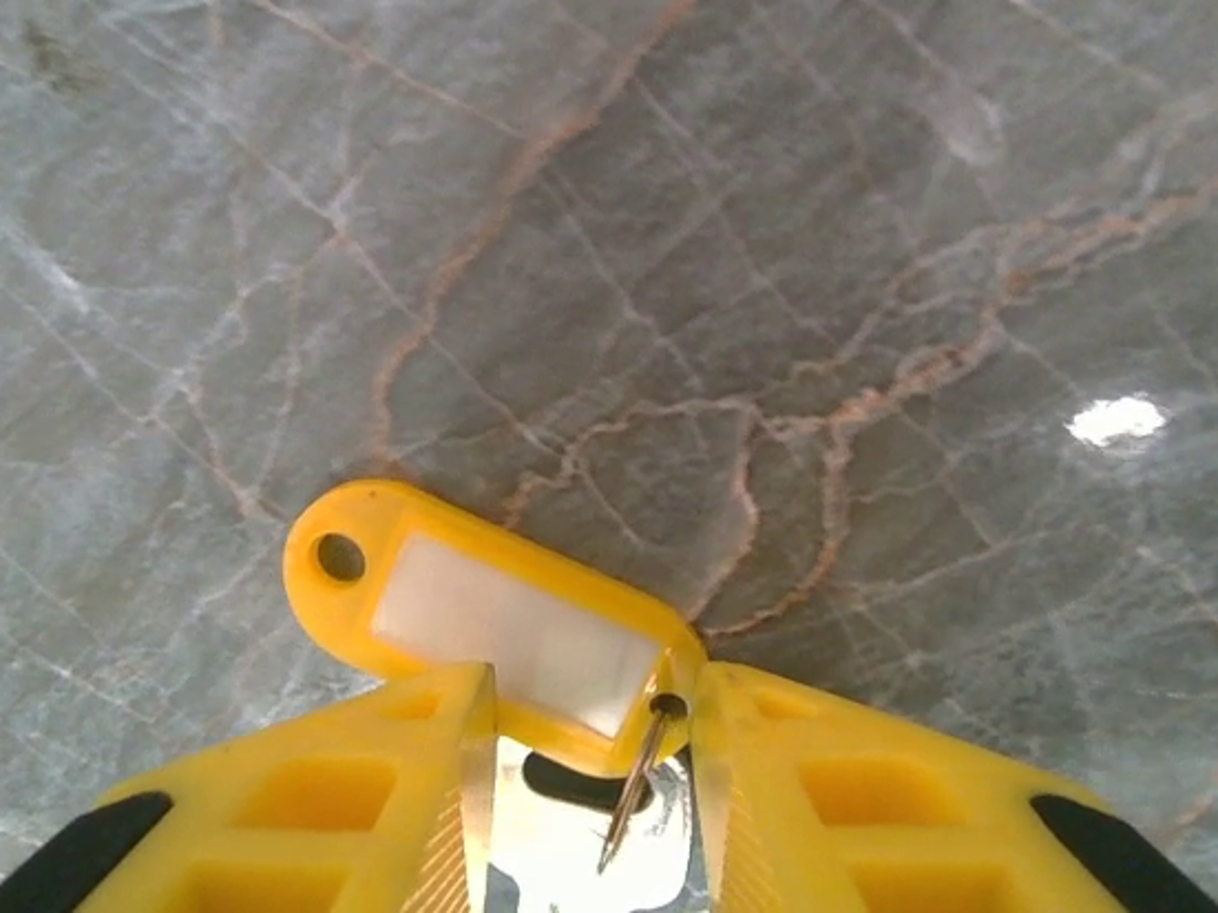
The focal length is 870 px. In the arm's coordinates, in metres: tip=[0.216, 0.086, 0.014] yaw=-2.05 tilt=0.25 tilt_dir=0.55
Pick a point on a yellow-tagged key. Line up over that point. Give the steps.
Yellow-tagged key: pixel (489, 615)
Where the gripper would land: (600, 700)
Error right in the image ≈ -0.012 m
Error up in the image ≈ 0.010 m
Image right, in the arm's axes = (cos(yaw), sin(yaw)) = (cos(-2.05), sin(-2.05)) = (-0.461, -0.887)
Image up, in the arm's axes = (-sin(yaw), cos(yaw)) = (0.887, -0.461)
Move = error right × image right + error up × image up = -0.012 × (-0.461, -0.887) + 0.010 × (0.887, -0.461) = (0.014, 0.006) m
Goal = tip + move = (0.216, 0.086) + (0.014, 0.006) = (0.230, 0.092) m
Length of the move = √(0.014² + 0.006²) = 0.015 m
Lined up before moving (within 0.02 m)? 0.015 < 0.02, so yes
